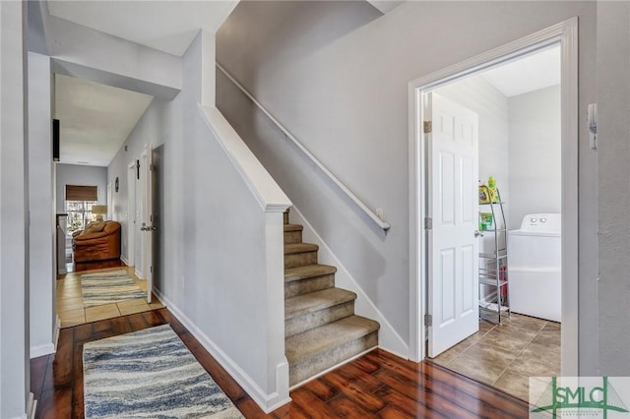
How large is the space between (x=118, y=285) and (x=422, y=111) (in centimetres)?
466

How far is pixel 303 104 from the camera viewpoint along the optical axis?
3.04 metres

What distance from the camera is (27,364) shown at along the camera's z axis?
1416mm

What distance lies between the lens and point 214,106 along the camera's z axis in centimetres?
253

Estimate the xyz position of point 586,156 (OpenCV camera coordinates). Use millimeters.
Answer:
(1297, -252, 1376)

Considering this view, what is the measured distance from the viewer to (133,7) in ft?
7.12

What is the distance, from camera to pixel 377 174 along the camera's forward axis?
233 centimetres

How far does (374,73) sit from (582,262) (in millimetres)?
1837

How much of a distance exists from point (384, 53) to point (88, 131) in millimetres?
6242

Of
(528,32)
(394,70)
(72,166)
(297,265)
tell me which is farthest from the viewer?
(72,166)

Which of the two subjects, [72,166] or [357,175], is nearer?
[357,175]

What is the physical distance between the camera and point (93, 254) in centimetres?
633

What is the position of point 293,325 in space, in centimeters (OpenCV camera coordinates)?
(-15, 84, 210)

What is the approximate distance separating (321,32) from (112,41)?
188cm

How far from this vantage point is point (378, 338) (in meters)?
2.33

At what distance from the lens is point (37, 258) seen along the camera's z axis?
222 centimetres

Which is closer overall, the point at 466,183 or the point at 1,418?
the point at 1,418

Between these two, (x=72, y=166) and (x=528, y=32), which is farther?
(x=72, y=166)

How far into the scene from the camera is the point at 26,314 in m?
1.41

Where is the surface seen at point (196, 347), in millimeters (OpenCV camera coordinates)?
(-960, 1119, 2328)

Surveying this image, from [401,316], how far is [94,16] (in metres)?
3.33

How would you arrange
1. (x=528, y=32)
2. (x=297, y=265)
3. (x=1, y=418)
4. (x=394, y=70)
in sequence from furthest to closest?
(x=297, y=265) > (x=394, y=70) > (x=528, y=32) > (x=1, y=418)

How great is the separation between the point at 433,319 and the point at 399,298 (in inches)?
11.3
